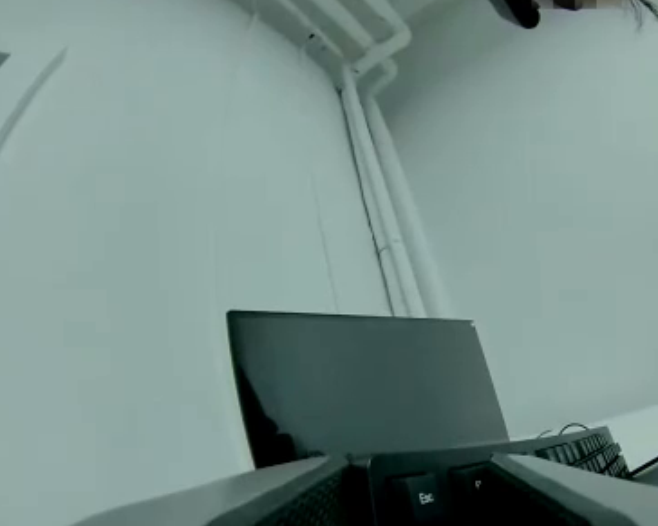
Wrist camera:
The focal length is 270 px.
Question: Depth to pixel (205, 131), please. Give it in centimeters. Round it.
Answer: 70 centimeters

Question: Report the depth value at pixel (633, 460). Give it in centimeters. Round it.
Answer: 26 centimeters

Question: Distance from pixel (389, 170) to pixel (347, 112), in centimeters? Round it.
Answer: 37 centimeters

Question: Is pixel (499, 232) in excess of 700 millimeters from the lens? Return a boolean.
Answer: True

